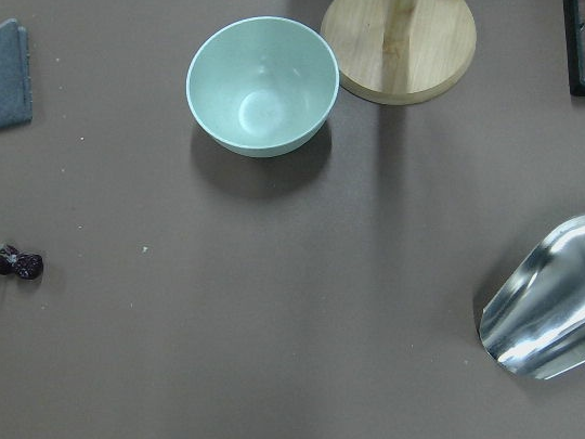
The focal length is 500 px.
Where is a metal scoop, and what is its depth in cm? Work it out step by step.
Position in the image: (549, 305)
Edge pixels: (541, 242), (541, 379)
Span in the image = 379 - 242 = 137 px
True span ≈ 10.7 cm
Distance from the camera = focal length * true span / span in the image = 500 * 10.7 / 137 = 39.1 cm
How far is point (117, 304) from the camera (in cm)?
45.4
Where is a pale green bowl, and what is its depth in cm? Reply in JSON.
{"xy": [261, 87], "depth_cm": 48.7}
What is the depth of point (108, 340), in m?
0.445
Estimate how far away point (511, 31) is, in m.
0.491
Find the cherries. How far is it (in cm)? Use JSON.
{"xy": [16, 263], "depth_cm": 45.4}
